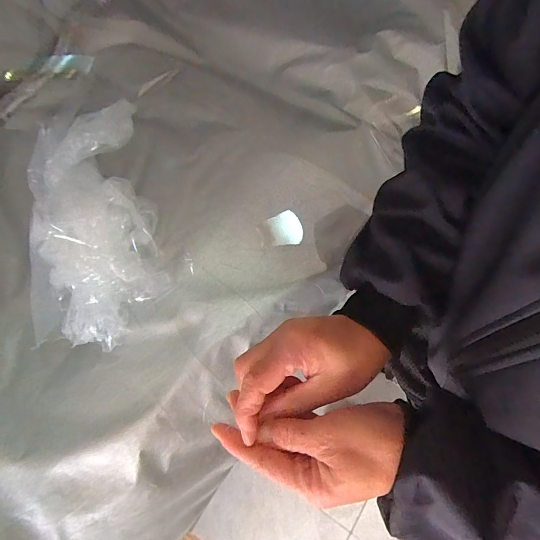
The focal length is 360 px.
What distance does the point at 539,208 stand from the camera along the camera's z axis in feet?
0.585

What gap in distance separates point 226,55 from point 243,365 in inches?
21.29

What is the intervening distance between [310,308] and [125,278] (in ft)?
0.748

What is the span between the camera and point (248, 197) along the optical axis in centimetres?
47.6

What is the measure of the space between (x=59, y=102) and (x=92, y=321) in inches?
15.95

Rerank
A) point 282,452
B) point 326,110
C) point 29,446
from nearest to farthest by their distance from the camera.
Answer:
point 282,452 < point 29,446 < point 326,110

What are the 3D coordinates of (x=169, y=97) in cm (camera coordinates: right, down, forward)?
(-15.9, -27.3, 56.3)

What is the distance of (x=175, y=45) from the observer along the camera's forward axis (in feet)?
2.012

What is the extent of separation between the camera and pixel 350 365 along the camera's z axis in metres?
0.253

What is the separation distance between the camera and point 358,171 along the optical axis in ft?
1.654

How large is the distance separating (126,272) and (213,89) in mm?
339

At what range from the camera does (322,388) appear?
0.258 meters

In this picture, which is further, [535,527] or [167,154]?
[167,154]

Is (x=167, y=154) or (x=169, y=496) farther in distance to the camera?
(x=167, y=154)

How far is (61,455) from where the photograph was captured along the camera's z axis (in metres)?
0.376

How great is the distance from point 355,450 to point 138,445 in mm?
264

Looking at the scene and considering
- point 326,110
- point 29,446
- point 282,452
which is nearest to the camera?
point 282,452

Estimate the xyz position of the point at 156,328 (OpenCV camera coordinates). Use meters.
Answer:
(-0.134, 0.068, 0.420)

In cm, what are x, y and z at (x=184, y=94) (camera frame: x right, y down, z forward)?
(-13.5, -27.6, 56.1)

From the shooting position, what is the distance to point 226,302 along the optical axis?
1.394ft

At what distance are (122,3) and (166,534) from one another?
2.889 feet

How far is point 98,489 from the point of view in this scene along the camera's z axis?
14.82 inches

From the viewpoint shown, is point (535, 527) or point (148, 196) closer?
point (535, 527)
